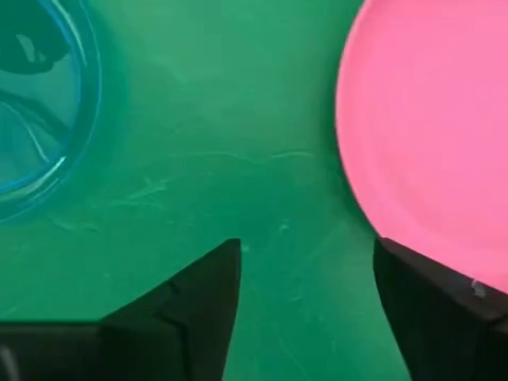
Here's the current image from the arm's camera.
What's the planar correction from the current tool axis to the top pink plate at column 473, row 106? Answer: You'd move 9.9cm right and 3.5cm up.
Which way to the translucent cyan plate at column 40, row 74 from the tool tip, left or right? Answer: Looks like left.
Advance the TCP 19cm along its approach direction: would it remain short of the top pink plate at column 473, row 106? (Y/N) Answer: N
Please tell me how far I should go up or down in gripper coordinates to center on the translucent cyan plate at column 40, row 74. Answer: Go 5.1cm up.
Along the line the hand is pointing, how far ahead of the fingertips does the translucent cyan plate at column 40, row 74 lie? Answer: That'd be 10.0cm.
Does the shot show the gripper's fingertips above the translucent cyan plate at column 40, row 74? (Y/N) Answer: N.
